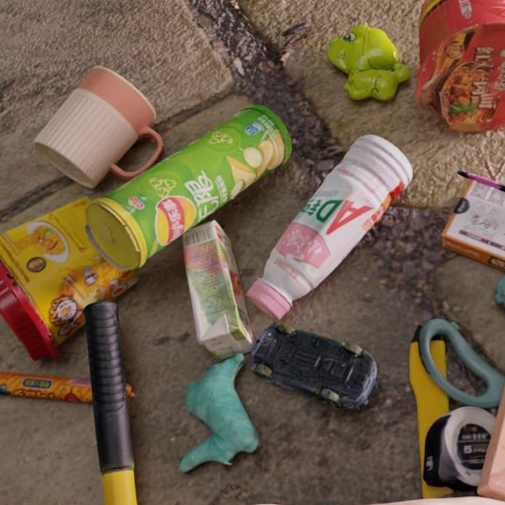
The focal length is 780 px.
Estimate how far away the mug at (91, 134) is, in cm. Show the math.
Edges: (141, 92), (71, 179)
Real size across the line of sight ≈ 12.1 cm
Size in pixels = √((141 − 71)² + (179 − 92)²) = 112 px
Distance = focal length × real size / size in pixels = 780 × 12.1 / 112 = 84.3 cm
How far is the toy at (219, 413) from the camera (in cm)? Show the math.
Edges: (229, 357), (229, 465)
Real size across the line of sight ≈ 9.4 cm
Size in pixels = 465 − 357 = 108 px
Distance = focal length × real size / size in pixels = 780 × 9.4 / 108 = 67.9 cm
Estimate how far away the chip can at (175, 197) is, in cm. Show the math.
Edges: (93, 247), (287, 130)
Real size across the line of sight ≈ 21.7 cm
Size in pixels = √((287 − 93)² + (247 − 130)²) = 227 px
Distance = focal length × real size / size in pixels = 780 × 21.7 / 227 = 74.6 cm
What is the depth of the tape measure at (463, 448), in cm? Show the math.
Edges: (471, 406), (450, 489)
Real size across the line of sight ≈ 6.8 cm
Size in pixels = √((471 − 450)² + (489 − 406)²) = 86 px
Distance = focal length × real size / size in pixels = 780 × 6.8 / 86 = 61.7 cm
